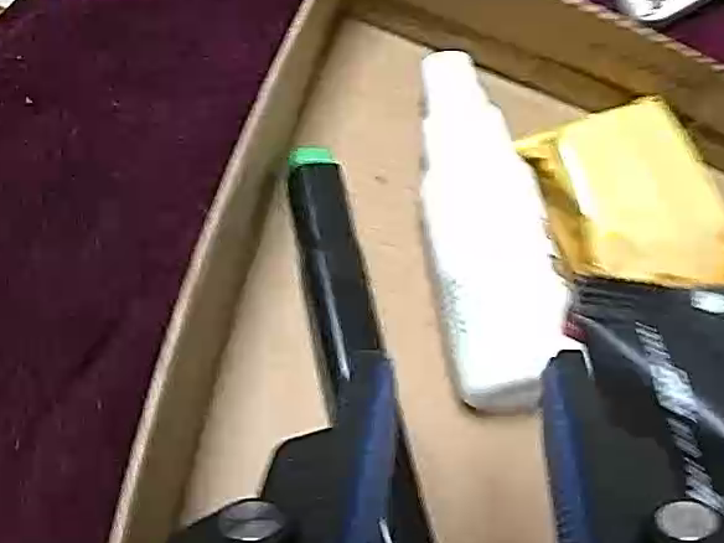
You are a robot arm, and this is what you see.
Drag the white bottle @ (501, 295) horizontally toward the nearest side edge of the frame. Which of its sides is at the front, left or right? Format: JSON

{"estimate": "right"}

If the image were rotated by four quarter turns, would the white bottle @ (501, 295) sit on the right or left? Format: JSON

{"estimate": "right"}

